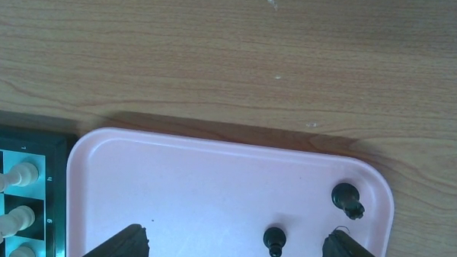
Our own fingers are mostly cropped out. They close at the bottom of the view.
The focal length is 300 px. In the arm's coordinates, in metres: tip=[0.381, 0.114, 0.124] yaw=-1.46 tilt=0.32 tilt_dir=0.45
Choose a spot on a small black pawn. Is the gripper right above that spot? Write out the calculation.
Small black pawn: pixel (274, 236)
Where the gripper would land: (257, 165)
Gap right in the picture ≈ 0.013 m
Gap up in the picture ≈ -0.048 m
Picture right, in the arm's axes = (cos(yaw), sin(yaw)) = (cos(-1.46), sin(-1.46)) = (0.111, -0.994)
Picture up, in the arm's axes = (-sin(yaw), cos(yaw)) = (0.994, 0.111)
Move = gap right · picture right + gap up · picture up = 0.013 · (0.111, -0.994) + (-0.048) · (0.994, 0.111) = (-0.046, -0.018) m
Target = tip + move = (0.381, 0.114) + (-0.046, -0.018) = (0.335, 0.096) m
Distance to move = √((-0.046)² + (-0.018)²) = 0.049 m
Lined up (within 0.02 m)? 0.049 ≥ 0.02, so no
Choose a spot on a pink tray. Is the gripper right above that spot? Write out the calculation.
Pink tray: pixel (205, 197)
Where the gripper would land: (257, 165)
Gap right in the picture ≈ -0.036 m
Gap up in the picture ≈ -0.023 m
Picture right, in the arm's axes = (cos(yaw), sin(yaw)) = (cos(-1.46), sin(-1.46)) = (0.111, -0.994)
Picture up, in the arm's axes = (-sin(yaw), cos(yaw)) = (0.994, 0.111)
Move = gap right · picture right + gap up · picture up = -0.036 · (0.111, -0.994) + (-0.023) · (0.994, 0.111) = (-0.027, 0.033) m
Target = tip + move = (0.381, 0.114) + (-0.027, 0.033) = (0.354, 0.147) m
Distance to move = √((-0.027)² + 0.033²) = 0.043 m
Lined up (within 0.02 m)? 0.043 ≥ 0.02, so no
